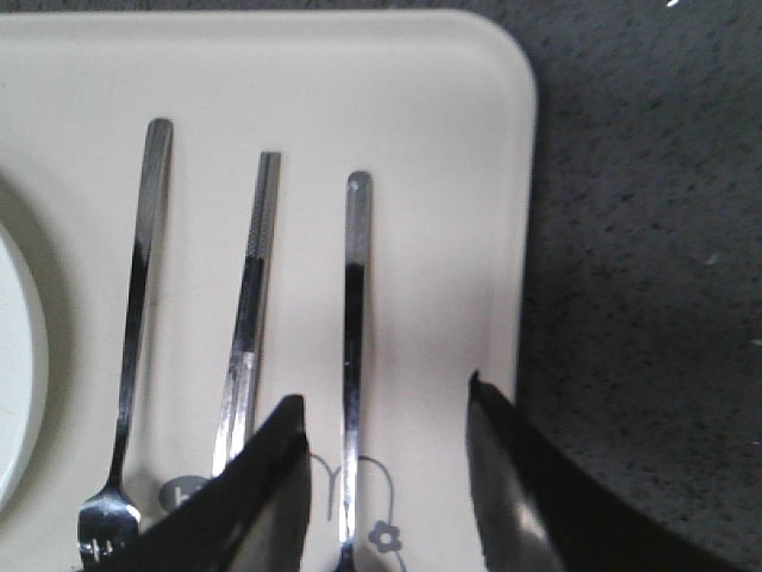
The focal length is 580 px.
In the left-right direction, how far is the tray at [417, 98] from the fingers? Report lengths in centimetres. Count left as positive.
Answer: -1.1
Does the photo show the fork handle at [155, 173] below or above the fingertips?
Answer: above
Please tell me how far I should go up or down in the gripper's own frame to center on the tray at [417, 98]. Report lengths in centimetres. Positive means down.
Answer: -5.5
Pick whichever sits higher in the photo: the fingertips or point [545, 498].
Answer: the fingertips
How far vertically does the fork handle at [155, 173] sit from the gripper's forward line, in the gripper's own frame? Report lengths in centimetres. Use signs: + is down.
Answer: -2.6
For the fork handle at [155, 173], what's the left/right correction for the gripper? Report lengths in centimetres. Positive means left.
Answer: 9.1
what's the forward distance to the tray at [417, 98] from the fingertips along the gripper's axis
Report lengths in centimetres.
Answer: 13.1
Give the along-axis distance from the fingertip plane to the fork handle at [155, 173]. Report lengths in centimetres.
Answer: 13.0
